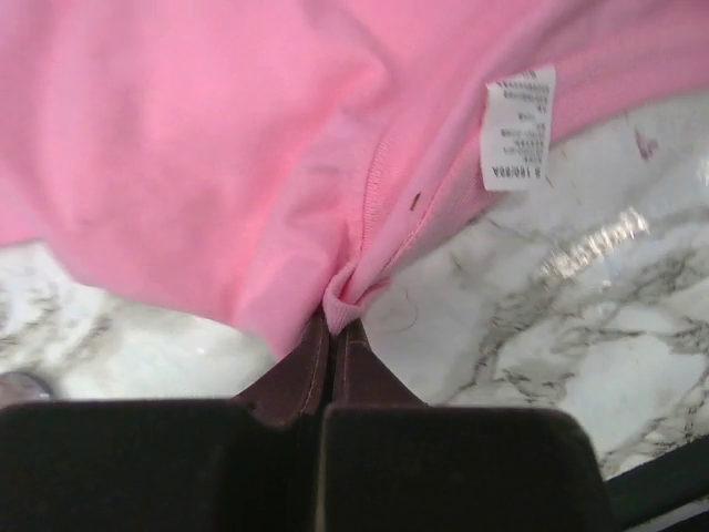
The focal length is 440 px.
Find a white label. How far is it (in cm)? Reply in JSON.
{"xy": [517, 115], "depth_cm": 15.2}
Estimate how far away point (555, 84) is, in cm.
15.1
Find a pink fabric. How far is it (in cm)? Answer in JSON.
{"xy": [237, 163], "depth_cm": 17.1}
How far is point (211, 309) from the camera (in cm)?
18.1
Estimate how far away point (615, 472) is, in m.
0.174
